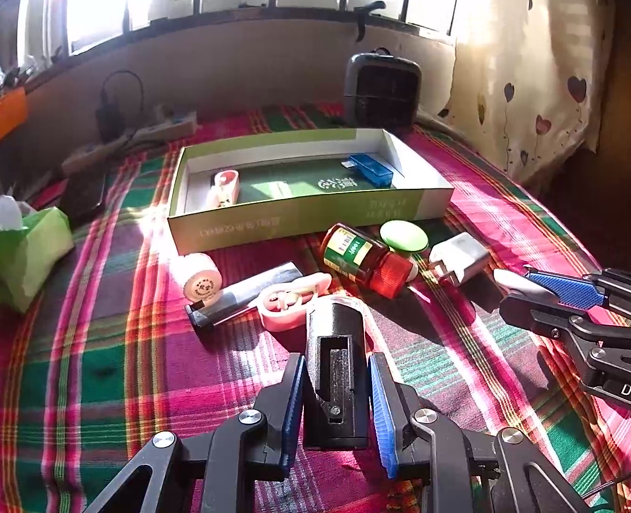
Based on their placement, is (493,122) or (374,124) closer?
(374,124)

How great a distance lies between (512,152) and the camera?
482 mm

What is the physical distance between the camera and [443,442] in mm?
58

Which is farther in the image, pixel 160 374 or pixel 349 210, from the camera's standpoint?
pixel 349 210

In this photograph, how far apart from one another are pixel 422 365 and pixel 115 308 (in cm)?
20.7

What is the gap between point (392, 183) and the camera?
29.7cm

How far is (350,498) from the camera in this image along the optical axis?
0.315 ft

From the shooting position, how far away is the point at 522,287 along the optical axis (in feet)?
0.417

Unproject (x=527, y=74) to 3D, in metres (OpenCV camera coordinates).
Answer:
(0.435, -0.410, 0.398)

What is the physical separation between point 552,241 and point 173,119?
0.580m

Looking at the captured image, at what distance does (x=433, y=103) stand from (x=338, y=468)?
706 millimetres

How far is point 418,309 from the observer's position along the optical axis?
0.179m

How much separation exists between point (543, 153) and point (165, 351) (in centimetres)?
73.5

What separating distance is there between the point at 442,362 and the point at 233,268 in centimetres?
15.1

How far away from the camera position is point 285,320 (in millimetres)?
156

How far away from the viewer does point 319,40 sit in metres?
0.449

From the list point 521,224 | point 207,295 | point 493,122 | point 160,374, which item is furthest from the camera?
point 493,122

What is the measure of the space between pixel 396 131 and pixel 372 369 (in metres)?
0.412

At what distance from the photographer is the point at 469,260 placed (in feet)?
0.617

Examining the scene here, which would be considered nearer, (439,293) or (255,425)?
(255,425)

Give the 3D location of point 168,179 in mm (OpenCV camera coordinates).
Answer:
(-170, -92, 296)

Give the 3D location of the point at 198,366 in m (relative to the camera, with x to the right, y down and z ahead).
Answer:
(-0.067, 0.060, 0.143)

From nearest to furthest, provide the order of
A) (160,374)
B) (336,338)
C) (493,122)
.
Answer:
(336,338) < (160,374) < (493,122)
